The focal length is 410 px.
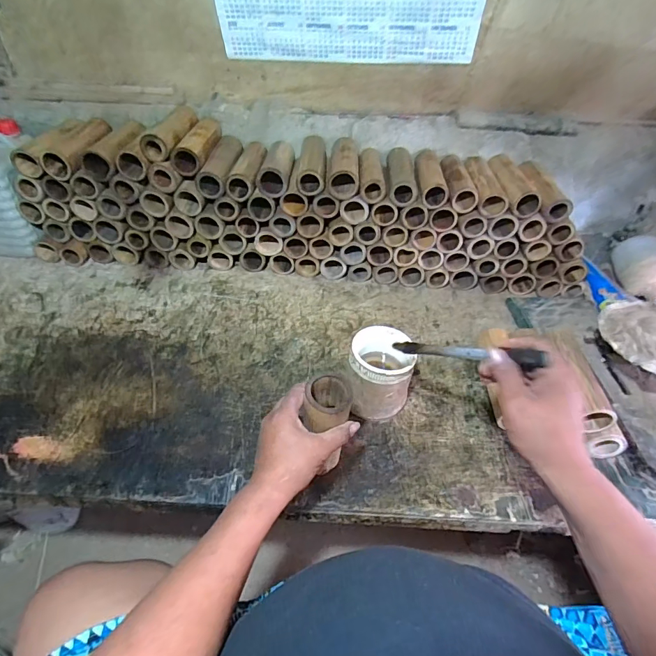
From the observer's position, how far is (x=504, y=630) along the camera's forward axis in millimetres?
309

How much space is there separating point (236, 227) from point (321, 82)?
0.35 m

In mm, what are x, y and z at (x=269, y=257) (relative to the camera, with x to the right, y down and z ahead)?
(-128, -155, 900)

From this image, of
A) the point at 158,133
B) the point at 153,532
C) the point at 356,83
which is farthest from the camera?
the point at 153,532

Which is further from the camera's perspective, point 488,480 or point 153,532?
point 153,532

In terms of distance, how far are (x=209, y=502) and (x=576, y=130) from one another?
3.313 ft

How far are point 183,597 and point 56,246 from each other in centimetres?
81.4

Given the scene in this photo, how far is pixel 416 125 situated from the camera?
0.88 meters

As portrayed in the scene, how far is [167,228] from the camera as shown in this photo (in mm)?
843

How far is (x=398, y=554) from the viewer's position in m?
0.39

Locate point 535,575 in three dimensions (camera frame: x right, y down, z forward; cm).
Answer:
(49.9, 59.4, 98.6)

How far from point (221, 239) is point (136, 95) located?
1.177 feet

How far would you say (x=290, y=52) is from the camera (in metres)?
0.79

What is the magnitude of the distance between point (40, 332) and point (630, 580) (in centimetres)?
90.4

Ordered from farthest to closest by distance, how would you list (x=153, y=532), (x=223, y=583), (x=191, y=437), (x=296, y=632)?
(x=153, y=532)
(x=191, y=437)
(x=223, y=583)
(x=296, y=632)

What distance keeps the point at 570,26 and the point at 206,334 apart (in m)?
0.82

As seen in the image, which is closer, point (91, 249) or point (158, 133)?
point (158, 133)

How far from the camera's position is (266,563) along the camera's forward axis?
927 mm

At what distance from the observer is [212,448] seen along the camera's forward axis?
2.006ft

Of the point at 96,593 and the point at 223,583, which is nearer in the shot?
the point at 223,583

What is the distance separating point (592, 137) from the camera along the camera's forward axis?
0.88m

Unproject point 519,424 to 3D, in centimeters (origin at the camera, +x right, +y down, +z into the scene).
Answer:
(17.3, 8.7, 37.0)

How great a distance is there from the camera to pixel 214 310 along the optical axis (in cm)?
82.0
